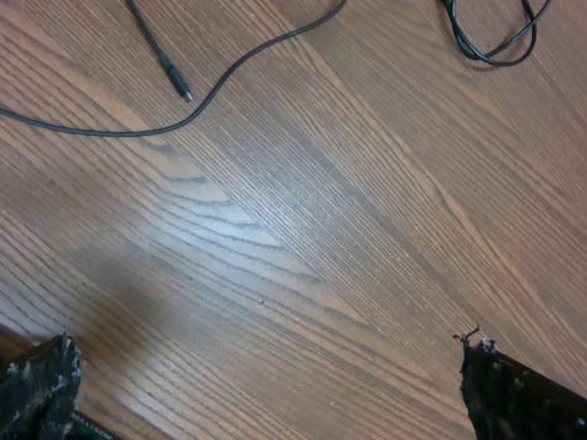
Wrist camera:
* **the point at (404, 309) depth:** 0.409 metres
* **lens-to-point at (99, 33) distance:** 0.308 metres
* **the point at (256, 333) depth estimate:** 0.352 metres
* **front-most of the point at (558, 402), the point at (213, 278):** the point at (558, 402)
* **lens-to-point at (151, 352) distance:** 0.320 metres
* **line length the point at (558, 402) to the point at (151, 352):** 0.309 metres
